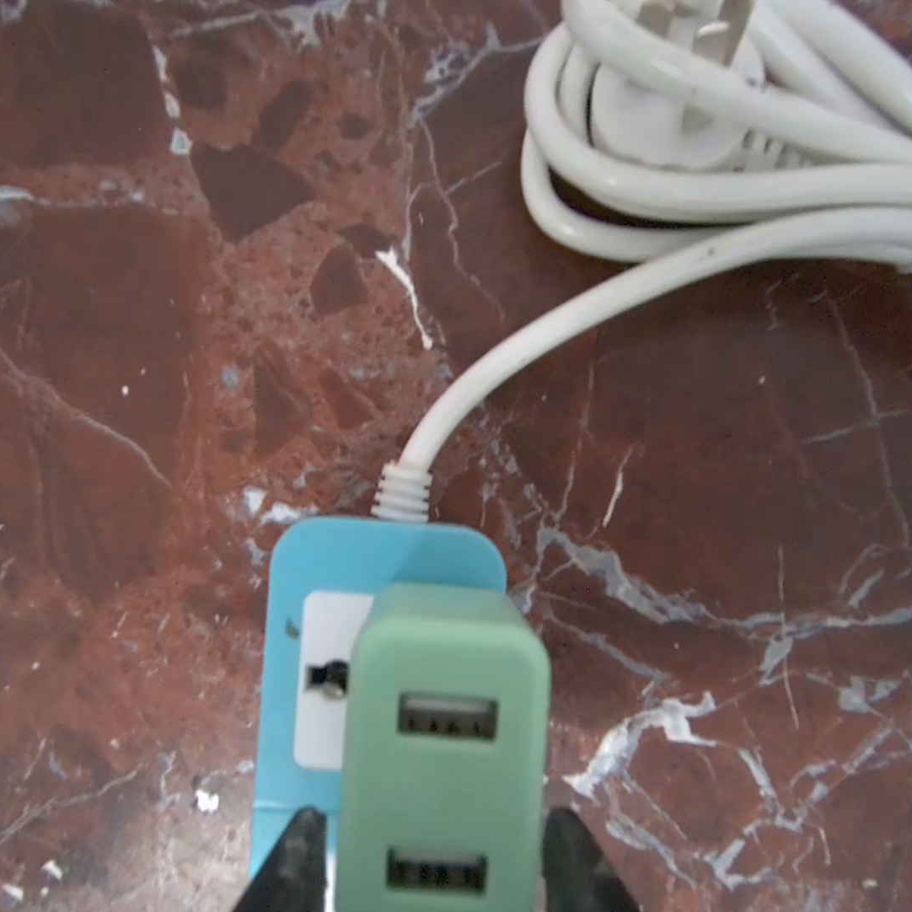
Q1. With pixel x increasing to the right, is the blue power strip at (287,570)'s x-coordinate minus the image centre's x negative or positive?
(A) positive (B) negative
A1. (B)

Q2. From which side of the photo should a sideways-moving cover start so that the blue power strip at (287,570) stays visible longer than the green plug at (445,647), right or left?
(A) left (B) right
A2. (B)

Q3. Would the camera flash's light be weaker by the time it reached the blue power strip at (287,570) than at the green plug at (445,647)?
(A) yes (B) no
A3. (A)

Q4. Would the blue power strip at (287,570) lead if the green plug at (445,647) and the blue power strip at (287,570) got reeled in toward the camera together?
(A) no (B) yes
A4. (A)

